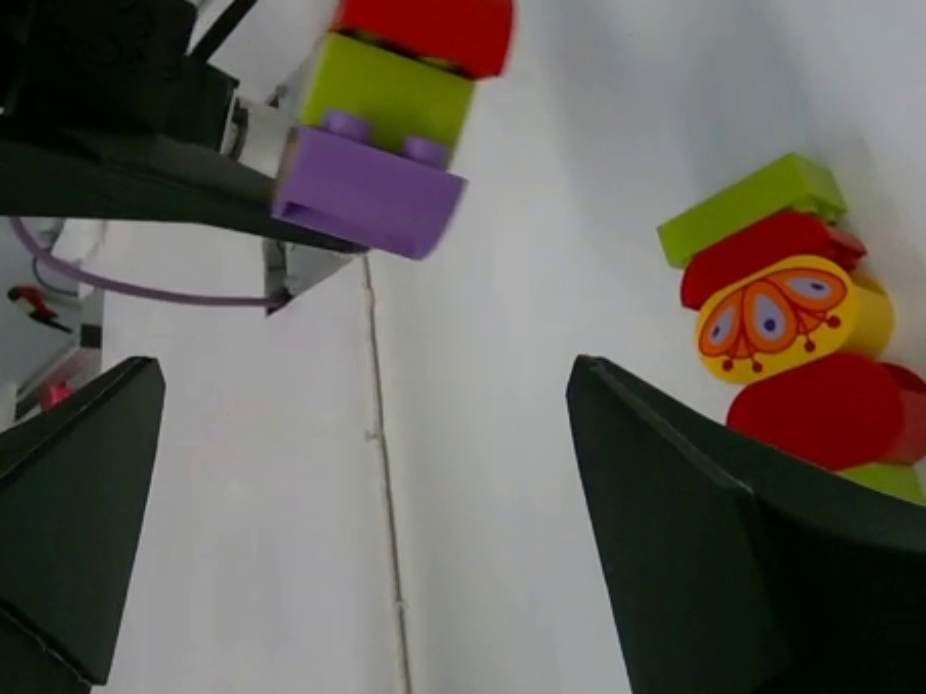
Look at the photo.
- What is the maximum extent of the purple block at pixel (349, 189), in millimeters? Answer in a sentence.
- The estimated length of the purple block at pixel (349, 189) is 32 millimeters.
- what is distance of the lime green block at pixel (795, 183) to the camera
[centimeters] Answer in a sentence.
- In camera coordinates, the lime green block at pixel (795, 183) has a depth of 29.8 centimeters.
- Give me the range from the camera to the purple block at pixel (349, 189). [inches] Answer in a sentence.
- Relative to the camera, the purple block at pixel (349, 189) sits at a depth of 5.9 inches.
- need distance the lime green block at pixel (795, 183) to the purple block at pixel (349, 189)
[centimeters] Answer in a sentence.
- The lime green block at pixel (795, 183) and the purple block at pixel (349, 189) are 21.9 centimeters apart.
